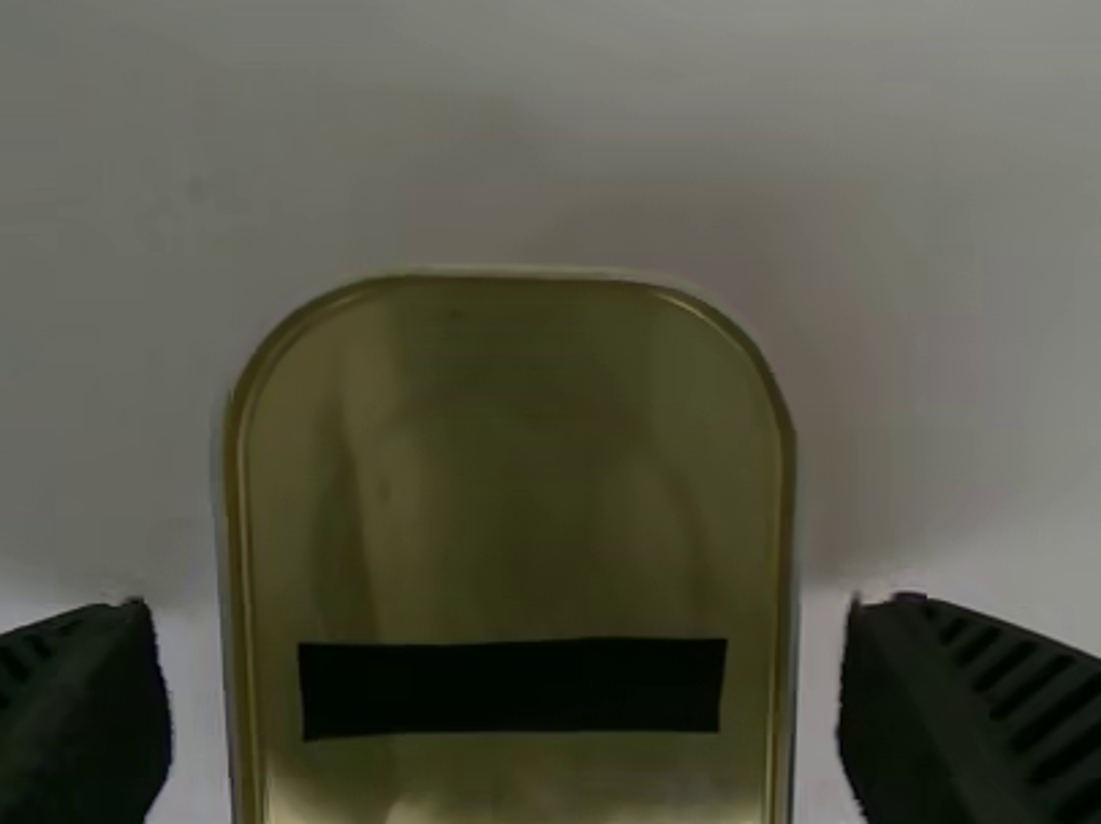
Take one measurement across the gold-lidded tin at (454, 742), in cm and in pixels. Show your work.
Physical span ≈ 5.8 cm
Edge pixels: (229, 742), (789, 742)
Apparent span = 789 - 229 = 560 px
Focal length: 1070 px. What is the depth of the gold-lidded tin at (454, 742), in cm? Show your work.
Distance from the camera = focal length * physical span / apparent span = 1070 * 5.8 / 560 = 11.1 cm
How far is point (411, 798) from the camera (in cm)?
11.0
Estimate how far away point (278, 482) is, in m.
0.104
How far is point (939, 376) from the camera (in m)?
0.149
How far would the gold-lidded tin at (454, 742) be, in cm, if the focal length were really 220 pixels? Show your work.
Distance from the camera = focal length * physical span / apparent span = 220 * 5.8 / 560 = 2.3 cm
